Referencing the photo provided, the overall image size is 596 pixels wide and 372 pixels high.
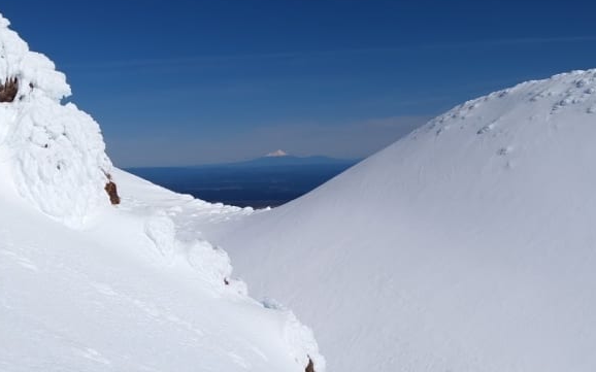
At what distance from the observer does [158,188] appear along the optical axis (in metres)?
56.0

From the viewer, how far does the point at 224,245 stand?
38071 millimetres

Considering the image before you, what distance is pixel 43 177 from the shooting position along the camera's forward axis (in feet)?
39.6

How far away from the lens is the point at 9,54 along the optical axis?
1238 centimetres

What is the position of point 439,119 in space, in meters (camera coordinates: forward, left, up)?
(46.27, -11.92, 5.73)

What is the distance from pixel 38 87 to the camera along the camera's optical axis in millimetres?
13177

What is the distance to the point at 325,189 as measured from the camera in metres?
44.8

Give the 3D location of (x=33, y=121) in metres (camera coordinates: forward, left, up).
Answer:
(12.52, 6.22, 1.53)

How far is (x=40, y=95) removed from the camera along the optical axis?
1303cm

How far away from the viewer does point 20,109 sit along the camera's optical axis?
12.5 metres

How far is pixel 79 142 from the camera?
44.3 feet
